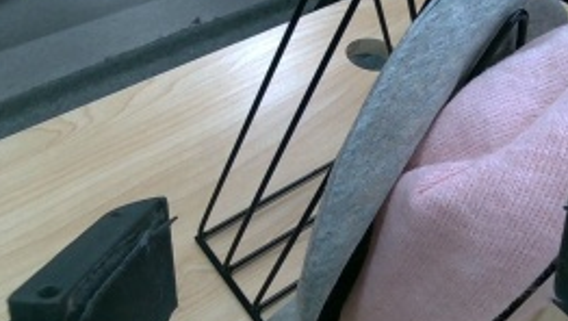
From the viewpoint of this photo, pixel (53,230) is 0.304 m away.
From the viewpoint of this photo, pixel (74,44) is 1.382 m away.
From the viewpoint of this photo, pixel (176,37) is 1.422 m away.
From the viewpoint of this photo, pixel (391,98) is 0.139 m away.
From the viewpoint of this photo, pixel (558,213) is 0.123 m away.
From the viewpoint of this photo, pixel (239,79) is 0.409 m away.
